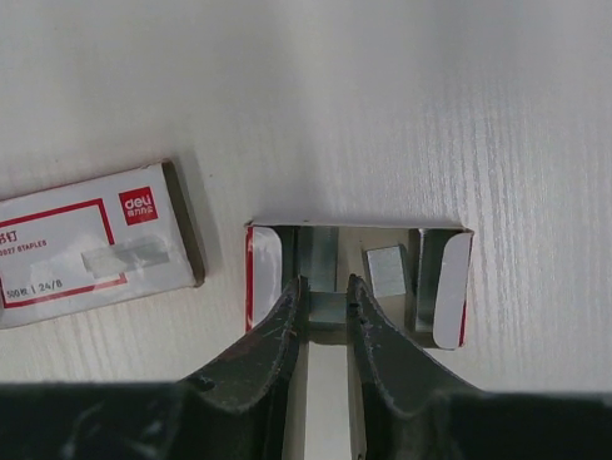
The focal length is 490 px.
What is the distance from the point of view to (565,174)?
14.9 cm

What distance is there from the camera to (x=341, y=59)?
0.484 ft

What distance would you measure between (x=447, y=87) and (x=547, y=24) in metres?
0.035

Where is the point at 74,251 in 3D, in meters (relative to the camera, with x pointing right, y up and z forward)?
(-0.070, -0.006, 0.154)

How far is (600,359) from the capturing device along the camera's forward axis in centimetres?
16.0

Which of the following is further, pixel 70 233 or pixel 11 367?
pixel 11 367

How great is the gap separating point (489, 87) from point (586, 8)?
0.120 feet

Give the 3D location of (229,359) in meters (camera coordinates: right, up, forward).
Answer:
(-0.013, -0.023, 0.088)

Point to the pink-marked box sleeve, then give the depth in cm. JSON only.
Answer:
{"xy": [80, 246], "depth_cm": 15.3}

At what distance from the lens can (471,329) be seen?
0.528 ft

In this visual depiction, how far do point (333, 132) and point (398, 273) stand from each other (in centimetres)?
4.9

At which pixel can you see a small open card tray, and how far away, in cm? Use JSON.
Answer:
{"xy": [443, 293], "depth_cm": 15.4}

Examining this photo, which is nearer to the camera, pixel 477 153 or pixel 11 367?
pixel 477 153

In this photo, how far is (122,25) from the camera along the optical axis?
0.150 m

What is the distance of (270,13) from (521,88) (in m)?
0.080

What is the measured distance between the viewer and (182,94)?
0.502ft

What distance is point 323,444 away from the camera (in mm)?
173

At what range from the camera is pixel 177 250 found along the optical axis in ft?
0.497
